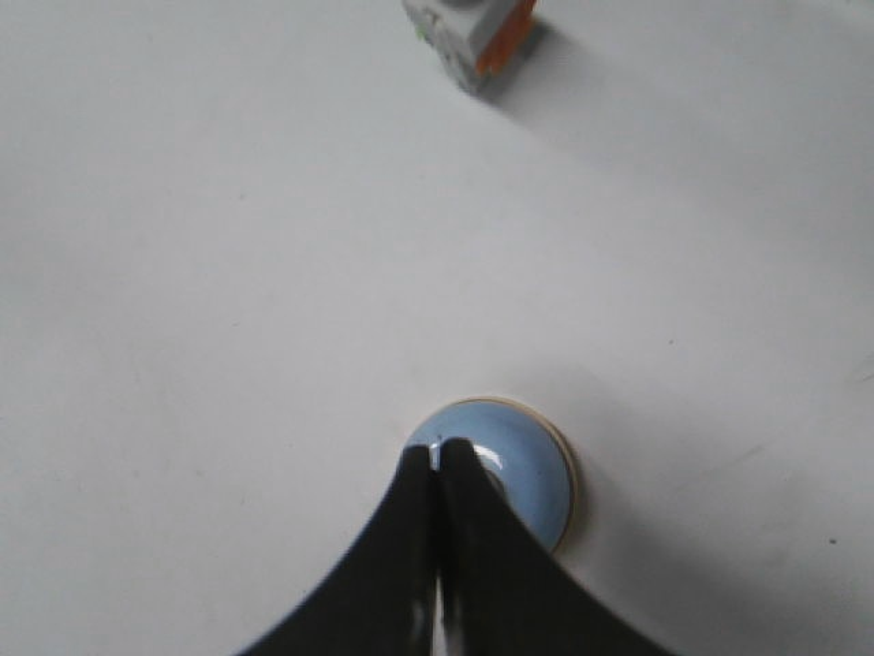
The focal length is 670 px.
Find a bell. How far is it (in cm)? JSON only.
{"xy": [526, 472], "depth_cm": 20.5}
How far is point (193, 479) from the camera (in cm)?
26.0
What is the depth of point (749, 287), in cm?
23.5
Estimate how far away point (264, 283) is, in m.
0.268
